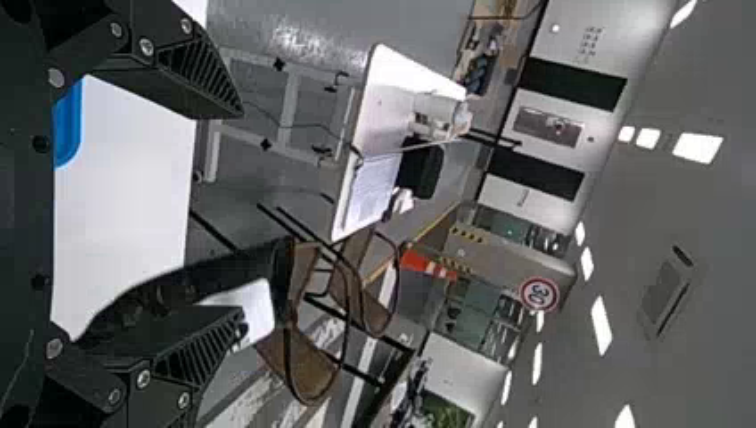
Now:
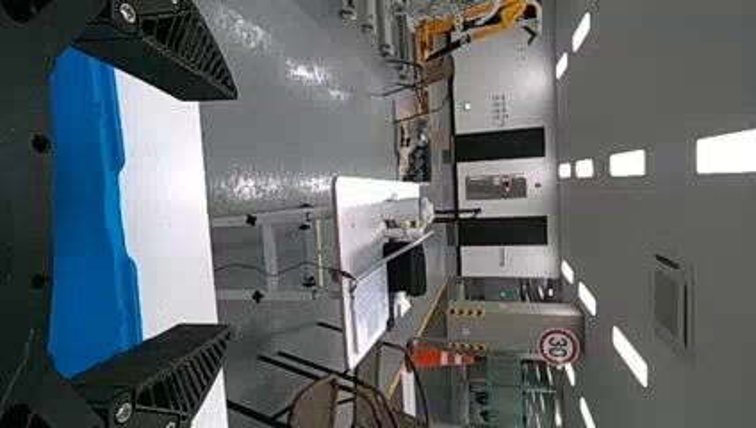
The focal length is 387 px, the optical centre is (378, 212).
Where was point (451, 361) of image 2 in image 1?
[436, 272]
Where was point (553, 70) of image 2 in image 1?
[670, 15]
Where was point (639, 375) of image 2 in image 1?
[600, 344]
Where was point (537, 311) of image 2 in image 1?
[535, 258]
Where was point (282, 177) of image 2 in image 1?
[329, 36]
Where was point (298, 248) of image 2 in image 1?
[326, 116]
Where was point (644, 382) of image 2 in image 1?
[602, 351]
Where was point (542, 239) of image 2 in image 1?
[570, 195]
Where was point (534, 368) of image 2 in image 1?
[509, 305]
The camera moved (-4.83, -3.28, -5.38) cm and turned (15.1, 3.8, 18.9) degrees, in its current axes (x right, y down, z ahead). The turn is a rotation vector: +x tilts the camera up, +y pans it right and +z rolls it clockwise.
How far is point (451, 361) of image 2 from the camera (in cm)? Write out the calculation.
Match in image 1: (436, 272)
Lens distortion: small
Corrected for the turn = (436, 272) rotated by (-15.1, -3.8, -18.9) degrees = (448, 360)
Shift in x = 448 − 451 = -3 px, too small to triangulate
Depth ≈ 471.0 cm
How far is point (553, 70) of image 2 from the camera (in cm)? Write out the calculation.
Match in image 1: (670, 15)
Lens distortion: small
Corrected for the turn = (670, 15) rotated by (-15.1, -3.8, -18.9) degrees = (551, 69)
Shift in x = 551 − 553 = -2 px, too small to triangulate
Depth ≈ 828.3 cm
